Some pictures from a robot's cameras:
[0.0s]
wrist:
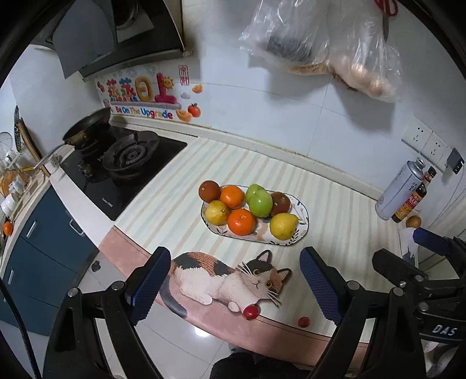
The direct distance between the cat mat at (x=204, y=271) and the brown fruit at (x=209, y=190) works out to 189 mm.
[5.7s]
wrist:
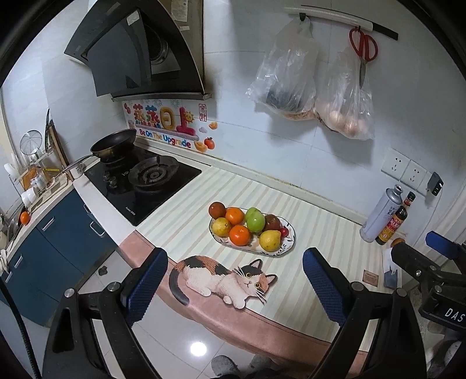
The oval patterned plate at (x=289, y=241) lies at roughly 533 mm from the camera.
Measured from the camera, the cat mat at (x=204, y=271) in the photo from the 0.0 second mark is 376 mm away.
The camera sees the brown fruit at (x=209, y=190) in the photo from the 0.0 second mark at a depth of 424 mm.
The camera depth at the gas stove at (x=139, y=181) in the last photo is 723 mm.
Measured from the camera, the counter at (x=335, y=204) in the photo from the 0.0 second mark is 494 mm away.
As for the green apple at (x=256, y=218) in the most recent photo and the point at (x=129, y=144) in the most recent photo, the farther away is the point at (x=129, y=144) in the most recent photo.
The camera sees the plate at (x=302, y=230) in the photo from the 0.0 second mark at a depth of 416 mm.
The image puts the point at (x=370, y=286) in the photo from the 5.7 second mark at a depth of 407 mm.
